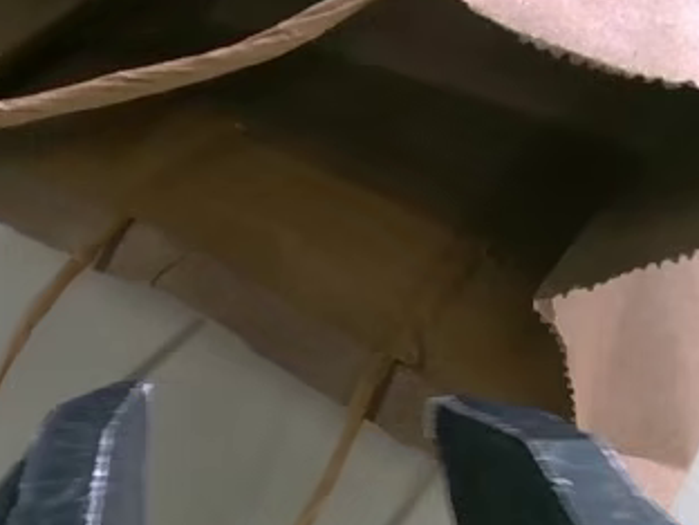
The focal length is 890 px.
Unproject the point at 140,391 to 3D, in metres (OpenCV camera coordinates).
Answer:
(-0.021, 0.013, 0.086)

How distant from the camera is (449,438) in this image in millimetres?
93

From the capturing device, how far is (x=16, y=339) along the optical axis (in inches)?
8.20

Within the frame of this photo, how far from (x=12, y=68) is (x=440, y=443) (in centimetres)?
16.3

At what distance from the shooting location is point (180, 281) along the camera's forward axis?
0.219m

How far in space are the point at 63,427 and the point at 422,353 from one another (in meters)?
0.125

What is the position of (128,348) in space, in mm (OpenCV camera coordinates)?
(-53, 21, 208)

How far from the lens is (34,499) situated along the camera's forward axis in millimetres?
65

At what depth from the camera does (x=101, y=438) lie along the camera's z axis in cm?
7.3

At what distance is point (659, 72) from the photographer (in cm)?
11.4

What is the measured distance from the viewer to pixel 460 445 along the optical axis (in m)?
0.090

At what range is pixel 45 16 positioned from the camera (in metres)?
0.227

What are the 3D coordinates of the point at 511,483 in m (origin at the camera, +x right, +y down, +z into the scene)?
(0.014, 0.020, 0.079)

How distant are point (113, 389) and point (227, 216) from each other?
0.134 metres

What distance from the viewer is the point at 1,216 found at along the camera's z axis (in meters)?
0.225

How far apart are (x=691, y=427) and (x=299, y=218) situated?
0.322ft
